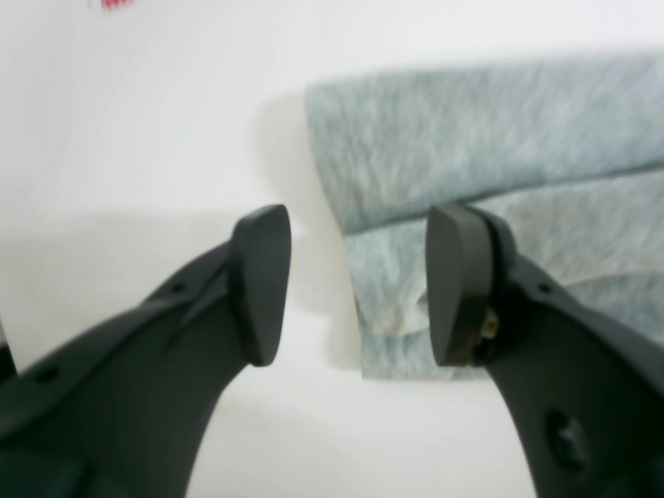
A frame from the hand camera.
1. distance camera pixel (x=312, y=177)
~20.9cm
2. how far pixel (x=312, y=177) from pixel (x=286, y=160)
~1.8cm
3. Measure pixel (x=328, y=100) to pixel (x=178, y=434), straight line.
~16.9cm
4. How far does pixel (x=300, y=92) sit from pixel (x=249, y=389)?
~18.3cm
